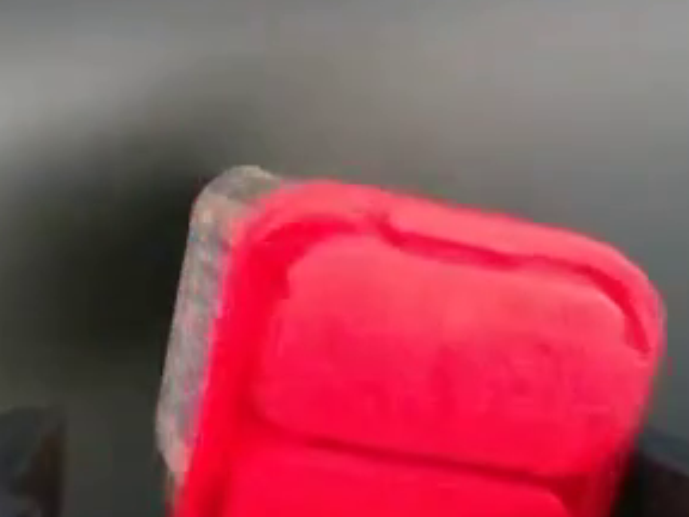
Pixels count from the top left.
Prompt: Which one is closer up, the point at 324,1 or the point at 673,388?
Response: the point at 324,1

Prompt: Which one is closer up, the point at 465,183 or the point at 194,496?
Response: the point at 194,496

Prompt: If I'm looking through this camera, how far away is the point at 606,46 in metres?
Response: 0.167 m

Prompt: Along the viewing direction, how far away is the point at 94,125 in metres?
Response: 0.148 m

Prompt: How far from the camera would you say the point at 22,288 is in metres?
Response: 0.149 m

